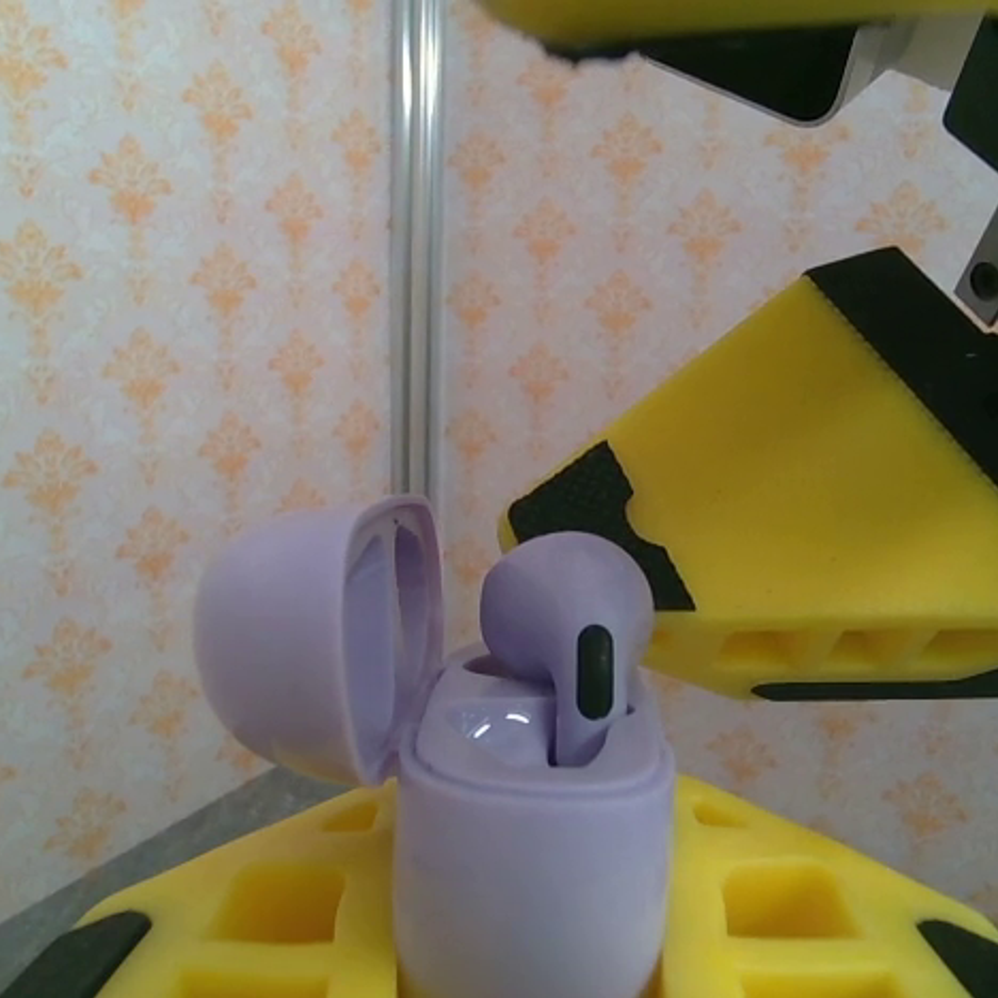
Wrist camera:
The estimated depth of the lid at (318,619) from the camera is 65 millimetres.
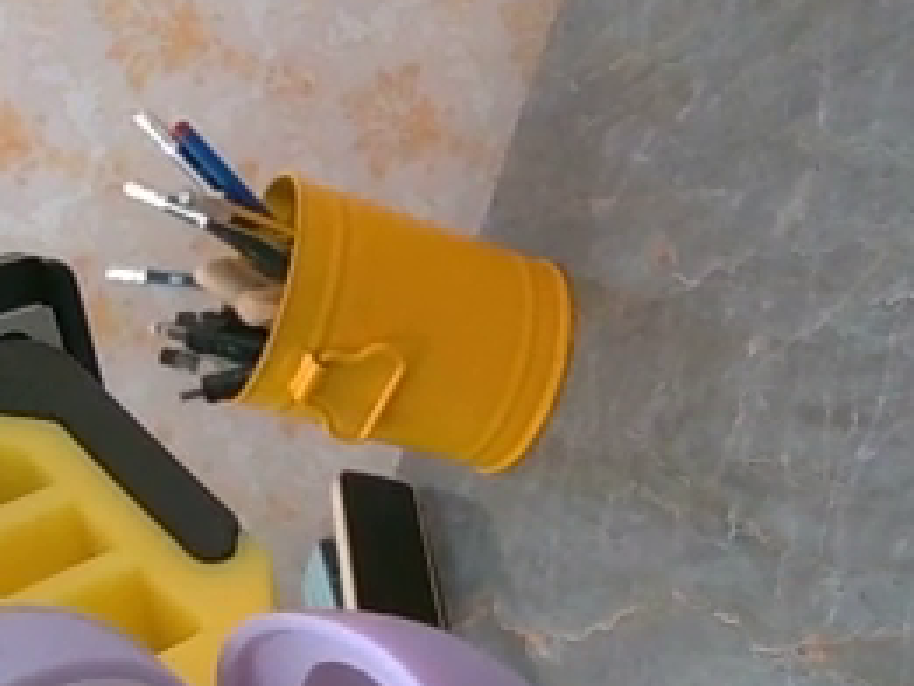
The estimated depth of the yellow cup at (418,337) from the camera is 508 millimetres.
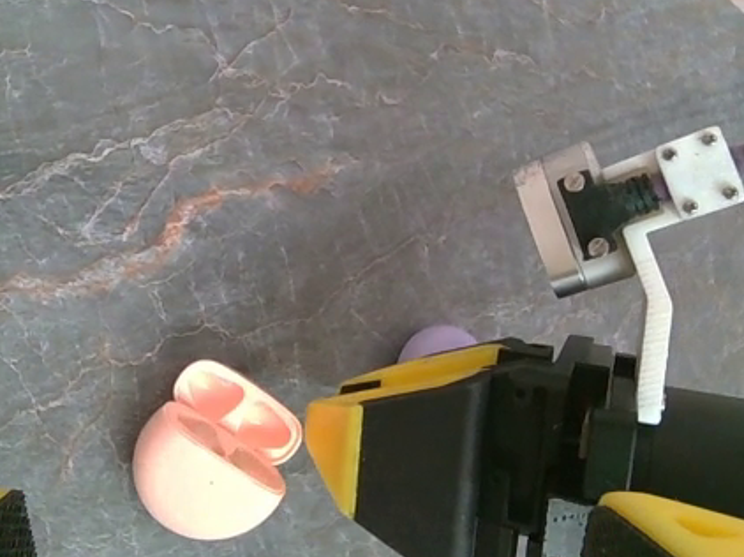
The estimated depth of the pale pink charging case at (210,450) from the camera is 211 millimetres.
